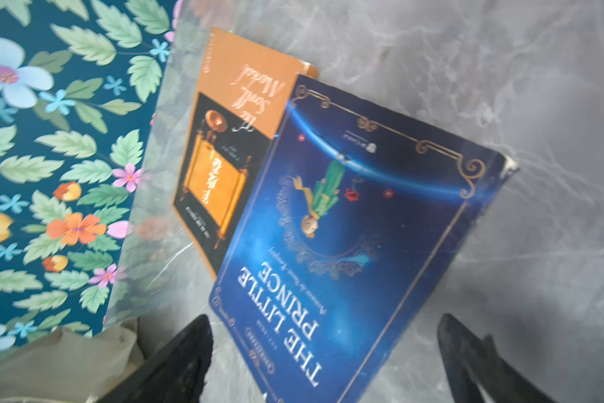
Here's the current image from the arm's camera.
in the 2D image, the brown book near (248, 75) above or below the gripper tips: above
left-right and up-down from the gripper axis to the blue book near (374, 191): right by 0.03 m, then up by 0.03 m
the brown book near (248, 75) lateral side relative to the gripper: left
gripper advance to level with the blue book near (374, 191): 0.06 m
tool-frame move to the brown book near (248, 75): left by 0.07 m, then up by 0.09 m, then forward by 0.18 m
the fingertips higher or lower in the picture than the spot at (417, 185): lower
